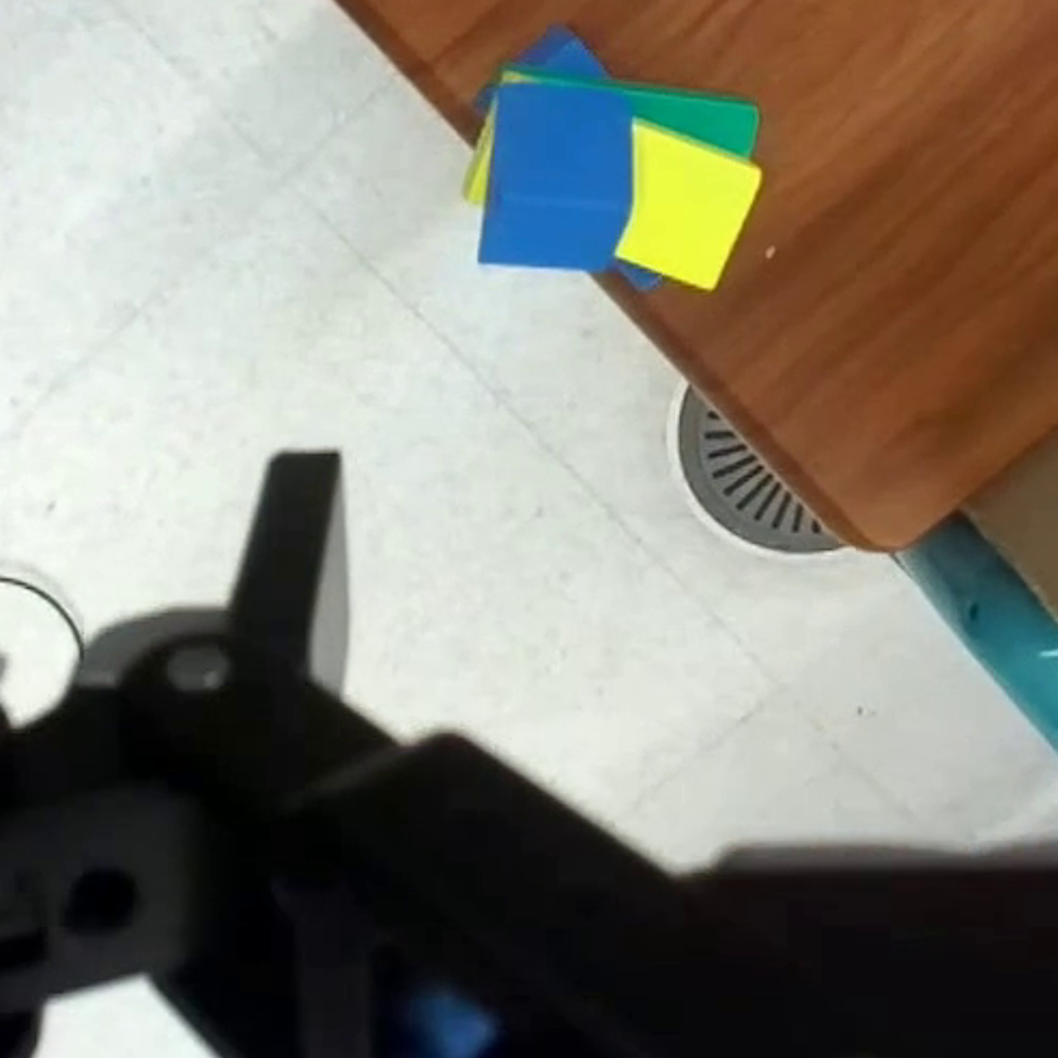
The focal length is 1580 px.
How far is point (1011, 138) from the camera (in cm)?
42.0
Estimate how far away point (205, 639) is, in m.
0.12
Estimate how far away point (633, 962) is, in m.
0.08
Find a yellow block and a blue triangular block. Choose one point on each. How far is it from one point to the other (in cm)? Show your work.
Yellow block: pixel (693, 205), depth ~ 33.9 cm
Blue triangular block: pixel (558, 173), depth ~ 33.1 cm
Gap across the image ~ 3.0 cm
Depth gap = 33.9 - 33.1 = 0.8 cm
Distance = sqrt(gap across the image**2 + depth gap**2) = sqrt(3.0**2 + 0.8**2) = 3.1 cm
